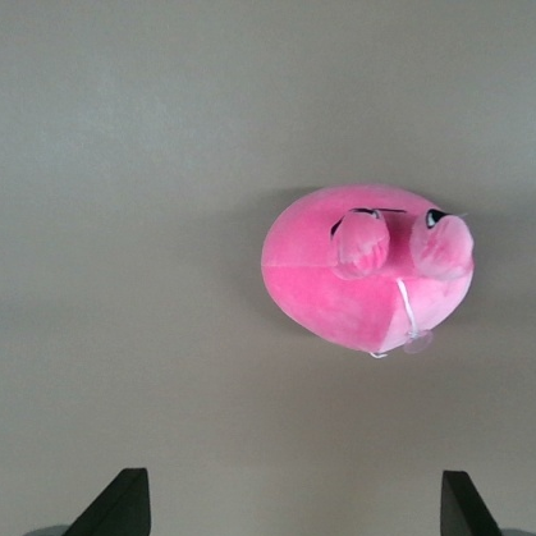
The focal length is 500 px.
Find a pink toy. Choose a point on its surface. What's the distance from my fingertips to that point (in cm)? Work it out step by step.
Where the fingertips would meet: pixel (295, 499), depth ≈ 16.4 cm
Pink toy: pixel (369, 265), depth ≈ 33.5 cm
Forward = object depth - fingertip depth = 33.5 - 16.4 = 17.1 cm
Right of the fingertips ≈ 3.9 cm
Down from the fingertips ≈ -9.4 cm
Straight-line distance = √(forward² + right² + down²) = √(17.1² + 3.9² + (-9.4)²) = 19.9 cm
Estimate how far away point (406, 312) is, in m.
0.398
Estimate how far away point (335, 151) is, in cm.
49.6
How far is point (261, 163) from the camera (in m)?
0.495
